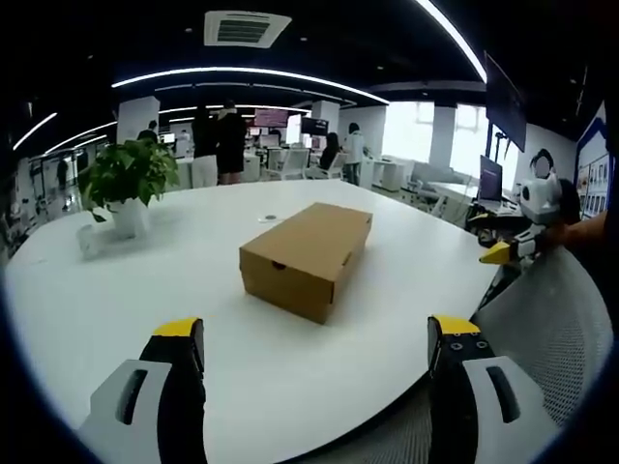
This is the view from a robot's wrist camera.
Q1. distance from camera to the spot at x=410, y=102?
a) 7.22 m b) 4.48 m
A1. b)

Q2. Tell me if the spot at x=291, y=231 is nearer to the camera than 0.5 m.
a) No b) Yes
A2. b)

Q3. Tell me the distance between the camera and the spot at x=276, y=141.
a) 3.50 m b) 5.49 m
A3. a)

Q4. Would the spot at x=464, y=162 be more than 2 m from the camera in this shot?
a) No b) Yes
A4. b)

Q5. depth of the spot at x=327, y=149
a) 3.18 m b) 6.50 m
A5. a)

